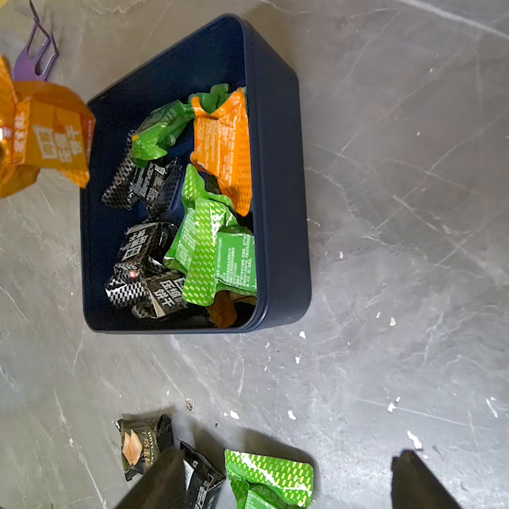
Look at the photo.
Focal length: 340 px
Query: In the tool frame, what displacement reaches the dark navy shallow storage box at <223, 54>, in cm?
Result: Left 4.2 centimeters, up 11.1 centimeters and forward 21.7 centimeters
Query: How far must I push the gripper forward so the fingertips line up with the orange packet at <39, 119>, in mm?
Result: 129 millimeters
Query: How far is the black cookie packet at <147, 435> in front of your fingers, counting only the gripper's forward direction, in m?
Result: 0.147 meters
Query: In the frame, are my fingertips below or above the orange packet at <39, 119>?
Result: Below
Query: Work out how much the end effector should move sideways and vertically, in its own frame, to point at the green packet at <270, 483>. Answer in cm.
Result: Left 0.8 centimeters and down 14.2 centimeters
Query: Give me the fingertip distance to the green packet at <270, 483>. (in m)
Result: 0.169 meters
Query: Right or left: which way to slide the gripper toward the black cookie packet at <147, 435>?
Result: Left
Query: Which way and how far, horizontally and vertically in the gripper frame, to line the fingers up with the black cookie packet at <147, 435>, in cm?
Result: Left 12.1 centimeters and down 16.6 centimeters
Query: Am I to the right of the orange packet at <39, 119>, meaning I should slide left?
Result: Yes
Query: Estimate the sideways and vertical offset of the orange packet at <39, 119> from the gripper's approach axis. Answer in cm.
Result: Left 12.8 centimeters and up 7.7 centimeters
